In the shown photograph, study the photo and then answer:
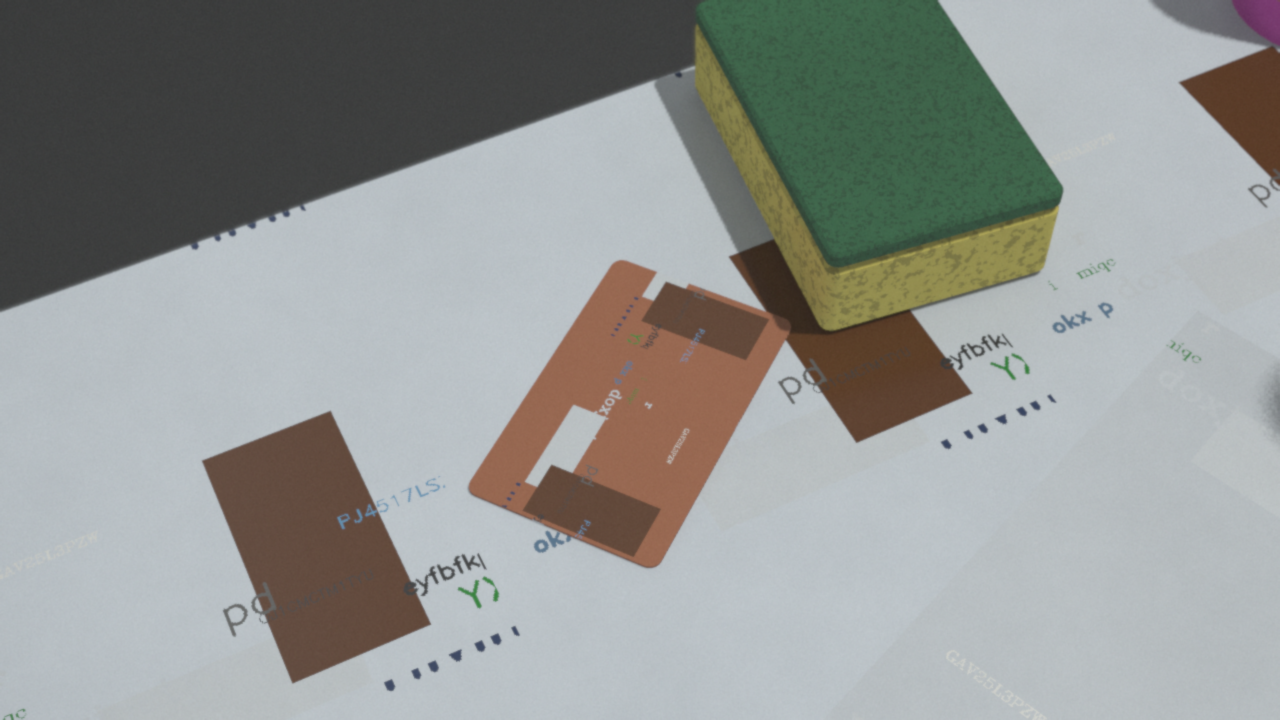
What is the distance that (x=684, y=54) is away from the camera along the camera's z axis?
1.470 metres

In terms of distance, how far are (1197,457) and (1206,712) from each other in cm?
7.2

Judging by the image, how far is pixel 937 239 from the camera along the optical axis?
0.459m

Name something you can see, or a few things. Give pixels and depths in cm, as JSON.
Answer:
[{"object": "card", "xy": [632, 412], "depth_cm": 46.1}]

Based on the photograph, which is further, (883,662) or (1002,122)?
(1002,122)

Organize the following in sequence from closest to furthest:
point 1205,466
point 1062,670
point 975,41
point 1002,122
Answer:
point 1062,670 → point 1205,466 → point 1002,122 → point 975,41

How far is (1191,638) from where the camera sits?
0.419m

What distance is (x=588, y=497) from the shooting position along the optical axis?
0.445 m

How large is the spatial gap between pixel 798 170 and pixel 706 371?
5.9 centimetres

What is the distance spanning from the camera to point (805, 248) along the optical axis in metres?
0.469

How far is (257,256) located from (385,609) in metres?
0.122

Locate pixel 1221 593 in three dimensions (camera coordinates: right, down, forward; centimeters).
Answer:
(14.0, 5.6, 42.6)

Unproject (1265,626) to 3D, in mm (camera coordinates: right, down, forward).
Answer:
(149, 63, 420)

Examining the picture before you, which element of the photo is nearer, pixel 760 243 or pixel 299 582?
pixel 299 582

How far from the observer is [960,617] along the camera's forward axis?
423mm

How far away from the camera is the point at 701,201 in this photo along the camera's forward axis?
0.506 meters

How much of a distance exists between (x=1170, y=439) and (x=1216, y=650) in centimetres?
6.1

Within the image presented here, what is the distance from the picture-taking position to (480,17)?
59.13 inches
